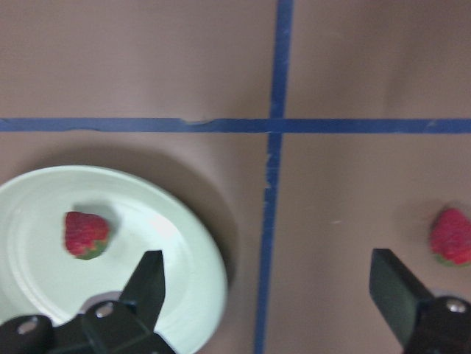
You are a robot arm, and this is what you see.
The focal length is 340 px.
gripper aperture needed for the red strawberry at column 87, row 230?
Approx. 28 mm
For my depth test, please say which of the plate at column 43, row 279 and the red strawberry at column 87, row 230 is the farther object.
The plate
